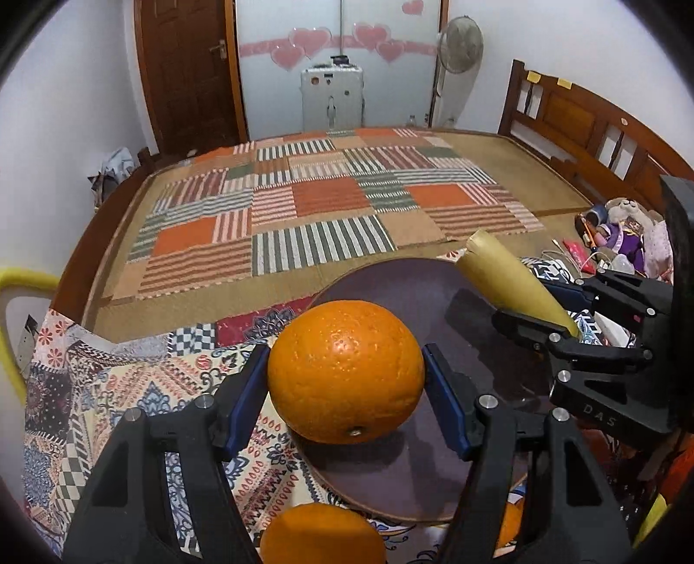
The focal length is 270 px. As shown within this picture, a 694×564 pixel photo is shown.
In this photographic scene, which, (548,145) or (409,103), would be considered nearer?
(548,145)

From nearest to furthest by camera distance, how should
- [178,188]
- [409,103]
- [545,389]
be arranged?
[545,389], [178,188], [409,103]

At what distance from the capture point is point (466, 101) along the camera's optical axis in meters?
1.463

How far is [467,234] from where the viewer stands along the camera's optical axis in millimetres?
576

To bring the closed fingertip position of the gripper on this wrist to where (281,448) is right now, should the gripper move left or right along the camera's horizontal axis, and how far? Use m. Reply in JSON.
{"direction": "left", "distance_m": 0.043}

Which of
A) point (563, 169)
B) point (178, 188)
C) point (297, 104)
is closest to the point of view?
point (178, 188)

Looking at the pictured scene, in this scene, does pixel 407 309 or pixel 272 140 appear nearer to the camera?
pixel 407 309

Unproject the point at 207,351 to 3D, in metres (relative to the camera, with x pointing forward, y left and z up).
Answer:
(0.191, 0.115, -0.059)

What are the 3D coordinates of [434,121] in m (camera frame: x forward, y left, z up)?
(1.719, -0.668, 1.217)

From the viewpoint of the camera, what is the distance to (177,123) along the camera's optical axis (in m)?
1.735

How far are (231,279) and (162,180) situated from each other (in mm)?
711

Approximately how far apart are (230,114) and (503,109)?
2146 mm

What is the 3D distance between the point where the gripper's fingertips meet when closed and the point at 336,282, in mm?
79

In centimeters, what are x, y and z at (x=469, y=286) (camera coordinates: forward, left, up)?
(20.2, -9.9, -0.6)

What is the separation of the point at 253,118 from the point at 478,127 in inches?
61.47

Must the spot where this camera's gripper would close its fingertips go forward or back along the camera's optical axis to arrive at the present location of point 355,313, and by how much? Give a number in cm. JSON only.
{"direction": "back", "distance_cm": 3.2}

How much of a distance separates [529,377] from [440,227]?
48.4 centimetres

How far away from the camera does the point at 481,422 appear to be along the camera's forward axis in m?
0.064

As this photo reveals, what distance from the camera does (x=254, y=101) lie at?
1.447 m

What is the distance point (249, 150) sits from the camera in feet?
2.987

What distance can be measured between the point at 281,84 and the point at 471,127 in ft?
4.449

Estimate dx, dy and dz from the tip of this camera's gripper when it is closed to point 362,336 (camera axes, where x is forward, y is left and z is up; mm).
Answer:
(-41, -5, 16)

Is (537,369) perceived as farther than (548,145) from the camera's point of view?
No

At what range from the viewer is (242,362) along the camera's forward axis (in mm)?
184

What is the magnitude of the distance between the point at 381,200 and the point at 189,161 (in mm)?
831

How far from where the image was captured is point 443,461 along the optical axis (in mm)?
126

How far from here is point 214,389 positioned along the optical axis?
168mm
